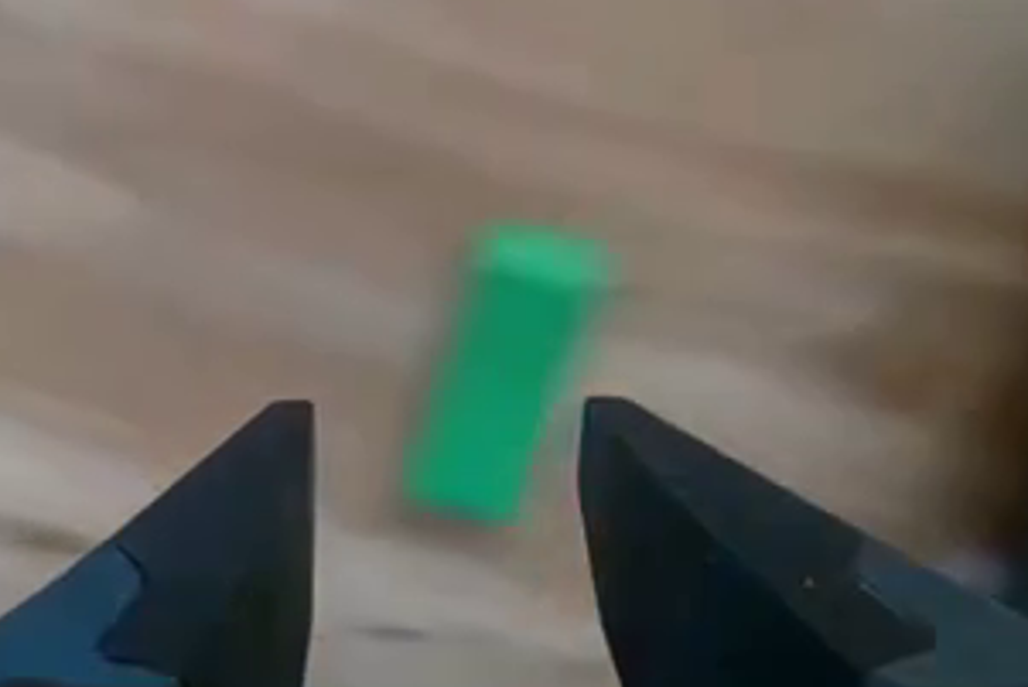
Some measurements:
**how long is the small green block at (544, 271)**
Approx. 2 in.

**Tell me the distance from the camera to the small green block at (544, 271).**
Approx. 7 in.

